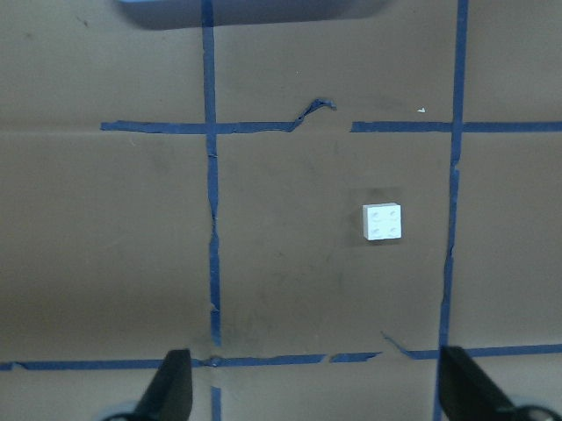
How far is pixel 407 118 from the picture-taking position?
0.394 m

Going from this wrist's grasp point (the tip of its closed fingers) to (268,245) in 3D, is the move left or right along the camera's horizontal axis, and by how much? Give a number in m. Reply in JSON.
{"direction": "left", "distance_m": 0.029}

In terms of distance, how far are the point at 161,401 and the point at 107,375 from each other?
1.176 ft

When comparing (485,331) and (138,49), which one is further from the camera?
(485,331)

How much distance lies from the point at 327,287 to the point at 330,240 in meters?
0.049

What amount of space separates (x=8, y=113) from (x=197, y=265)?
224mm

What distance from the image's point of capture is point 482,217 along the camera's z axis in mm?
413

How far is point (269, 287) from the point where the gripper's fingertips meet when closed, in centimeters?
25.4

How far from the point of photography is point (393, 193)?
40.4cm

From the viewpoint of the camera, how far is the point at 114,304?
0.405m

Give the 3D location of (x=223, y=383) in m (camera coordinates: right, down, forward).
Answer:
(-0.065, 0.184, 0.423)

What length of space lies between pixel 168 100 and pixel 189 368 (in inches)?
11.62

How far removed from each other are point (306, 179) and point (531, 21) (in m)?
0.264

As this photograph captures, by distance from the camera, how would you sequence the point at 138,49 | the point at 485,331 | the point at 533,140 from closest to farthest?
the point at 138,49 < the point at 533,140 < the point at 485,331

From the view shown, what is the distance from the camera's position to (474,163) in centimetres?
40.4

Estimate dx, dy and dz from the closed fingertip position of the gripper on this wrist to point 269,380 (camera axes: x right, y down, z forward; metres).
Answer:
(-0.029, 0.121, 0.265)

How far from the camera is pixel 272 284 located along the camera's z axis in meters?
0.411

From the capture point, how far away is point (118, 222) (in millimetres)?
394

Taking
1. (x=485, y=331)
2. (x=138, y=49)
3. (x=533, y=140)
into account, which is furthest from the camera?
(x=485, y=331)

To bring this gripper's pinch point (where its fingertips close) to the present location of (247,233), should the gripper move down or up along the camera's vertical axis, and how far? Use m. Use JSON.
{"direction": "up", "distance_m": 0.034}

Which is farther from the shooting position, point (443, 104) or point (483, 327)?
point (483, 327)

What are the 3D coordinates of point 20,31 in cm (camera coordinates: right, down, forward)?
(-24.1, -16.0, 36.5)

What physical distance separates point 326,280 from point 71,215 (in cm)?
25.7

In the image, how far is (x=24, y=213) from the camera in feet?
1.271

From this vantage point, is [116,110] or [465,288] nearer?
[116,110]

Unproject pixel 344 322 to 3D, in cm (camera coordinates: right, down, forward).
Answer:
(6.0, 11.9, 42.1)

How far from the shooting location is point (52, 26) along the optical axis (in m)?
0.366
